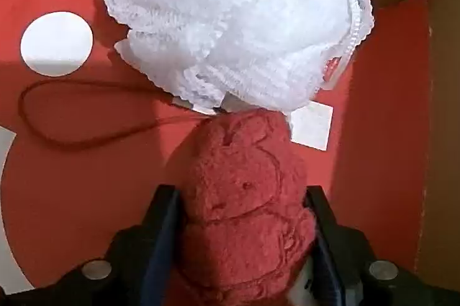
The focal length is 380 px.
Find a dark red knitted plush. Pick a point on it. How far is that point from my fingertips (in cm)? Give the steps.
Where the fingertips would meet: at (239, 204), depth: about 12.9 cm
Dark red knitted plush: at (248, 234), depth: about 9.0 cm
Forward = object depth - fingertip depth = 9.0 - 12.9 = -3.9 cm
Right of the fingertips: about 0.2 cm
Down from the fingertips: about -0.3 cm
Total distance = sqrt(forward^2 + right^2 + down^2) = sqrt((-3.9)^2 + 0.2^2 + (-0.3)^2) = 3.9 cm
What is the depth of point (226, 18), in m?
0.11
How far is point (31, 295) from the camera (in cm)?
6.6
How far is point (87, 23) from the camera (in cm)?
15.2
